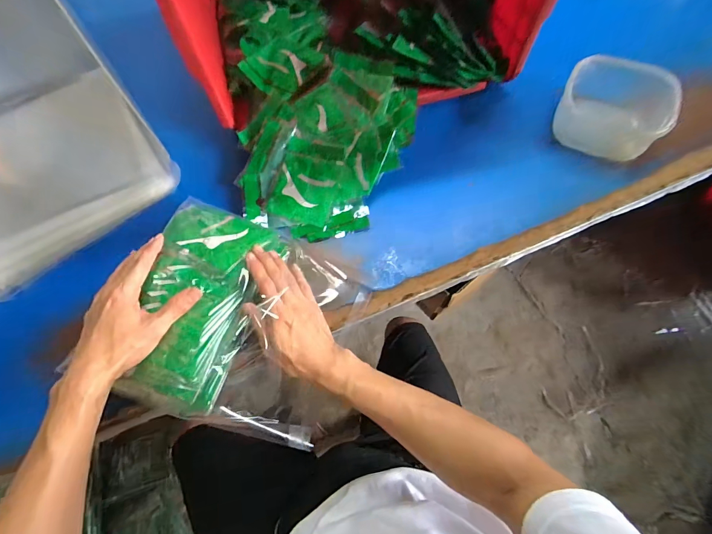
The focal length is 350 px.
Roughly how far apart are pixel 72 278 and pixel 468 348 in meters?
1.072

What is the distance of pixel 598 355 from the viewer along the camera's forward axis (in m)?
1.203

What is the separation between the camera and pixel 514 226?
1.746ft

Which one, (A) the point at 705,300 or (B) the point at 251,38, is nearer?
(B) the point at 251,38

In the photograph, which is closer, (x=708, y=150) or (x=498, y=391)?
(x=708, y=150)

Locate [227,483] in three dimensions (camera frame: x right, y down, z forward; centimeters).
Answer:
(-21.6, 36.5, 58.4)

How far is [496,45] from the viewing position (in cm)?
62.3

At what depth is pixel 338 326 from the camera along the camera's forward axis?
1.583 feet

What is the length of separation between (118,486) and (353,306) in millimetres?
1016

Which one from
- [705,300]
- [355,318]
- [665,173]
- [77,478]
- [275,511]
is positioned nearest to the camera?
[77,478]

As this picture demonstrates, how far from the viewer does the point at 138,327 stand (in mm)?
379

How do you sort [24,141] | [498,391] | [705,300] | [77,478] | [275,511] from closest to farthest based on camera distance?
1. [77,478]
2. [275,511]
3. [24,141]
4. [498,391]
5. [705,300]

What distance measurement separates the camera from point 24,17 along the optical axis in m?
0.562

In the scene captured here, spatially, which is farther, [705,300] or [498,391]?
[705,300]

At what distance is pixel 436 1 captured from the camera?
0.605 meters

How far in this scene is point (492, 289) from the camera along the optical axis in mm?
1249

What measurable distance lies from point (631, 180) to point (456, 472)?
0.535 meters

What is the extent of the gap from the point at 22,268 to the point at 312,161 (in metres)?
0.472

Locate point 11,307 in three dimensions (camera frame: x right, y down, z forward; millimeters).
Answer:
(-522, 61, 526)

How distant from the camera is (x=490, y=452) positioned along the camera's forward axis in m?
0.349

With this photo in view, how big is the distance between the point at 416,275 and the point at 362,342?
74.7cm

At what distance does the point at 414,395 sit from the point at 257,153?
440 millimetres

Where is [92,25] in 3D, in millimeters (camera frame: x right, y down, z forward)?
(-688, -630, 905)
